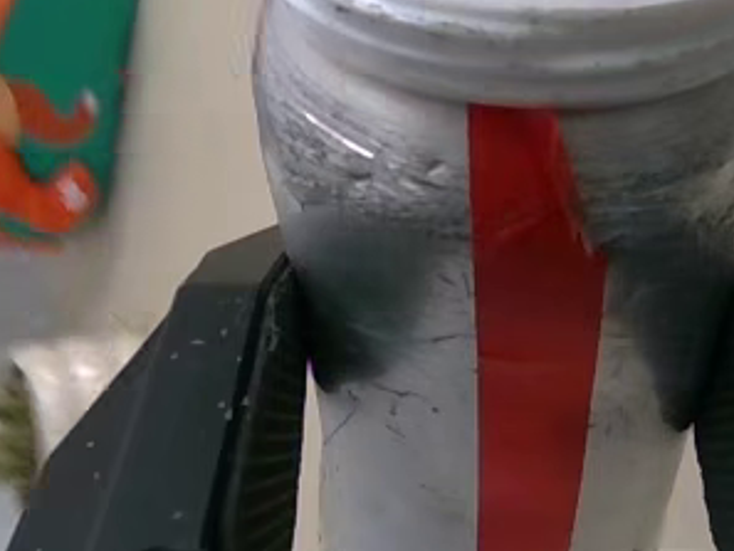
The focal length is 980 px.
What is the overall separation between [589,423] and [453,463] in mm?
13

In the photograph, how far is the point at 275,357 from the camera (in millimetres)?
78

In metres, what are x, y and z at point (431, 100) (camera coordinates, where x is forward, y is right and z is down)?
(0.062, 0.004, -0.011)

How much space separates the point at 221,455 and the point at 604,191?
31 millimetres

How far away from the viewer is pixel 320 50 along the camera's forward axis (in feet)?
0.215

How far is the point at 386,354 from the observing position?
0.263 ft

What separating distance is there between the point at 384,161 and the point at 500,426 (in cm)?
2.7

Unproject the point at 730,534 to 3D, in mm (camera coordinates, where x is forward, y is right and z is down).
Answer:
(86, 32, 23)

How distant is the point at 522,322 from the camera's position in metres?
0.072

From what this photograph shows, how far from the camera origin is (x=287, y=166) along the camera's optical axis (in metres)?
0.075

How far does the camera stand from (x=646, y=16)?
0.057 m

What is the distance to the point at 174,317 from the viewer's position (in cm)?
7.8

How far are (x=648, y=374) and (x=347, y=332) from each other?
2.5cm

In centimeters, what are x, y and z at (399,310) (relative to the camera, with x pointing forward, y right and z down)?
(7.5, 0.3, 0.3)

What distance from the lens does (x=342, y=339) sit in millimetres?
83

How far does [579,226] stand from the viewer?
65mm
